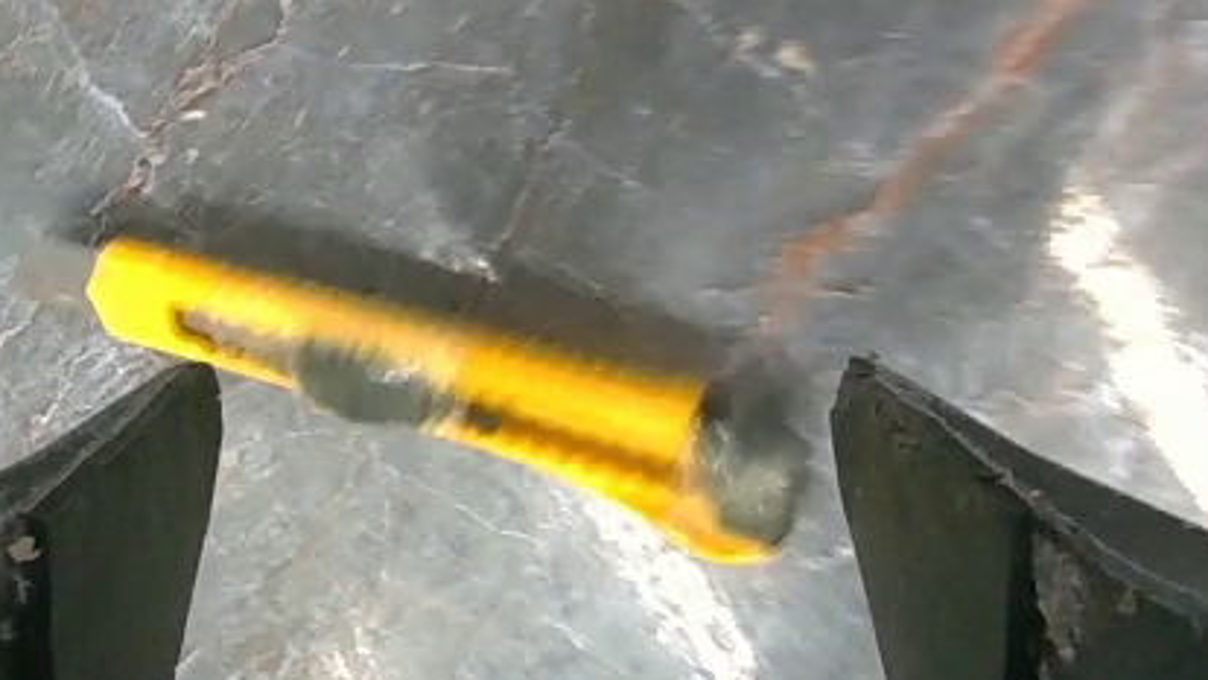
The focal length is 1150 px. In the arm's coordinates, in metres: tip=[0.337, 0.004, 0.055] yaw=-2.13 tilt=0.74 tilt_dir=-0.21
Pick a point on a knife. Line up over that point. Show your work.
Knife: pixel (447, 386)
Spot straight below the gripper: (606, 313)
Gap right in the image ≈ -0.022 m
Gap up in the image ≈ -0.009 m
Image right, in the arm's axes = (cos(yaw), sin(yaw)) = (cos(-2.13), sin(-2.13)) = (-0.531, -0.848)
Image up, in the arm's axes = (-sin(yaw), cos(yaw)) = (0.848, -0.531)
Move = gap right × image right + gap up × image up = -0.022 × (-0.531, -0.848) + (-0.009) × (0.848, -0.531) = (0.004, 0.023) m
New position = tip + move = (0.337, 0.004) + (0.004, 0.023) = (0.341, 0.027) m
Length of the move = √(0.004² + 0.023²) = 0.023 m
Lined up to begin with (within 0.02 m)? 0.023 ≥ 0.02, so no
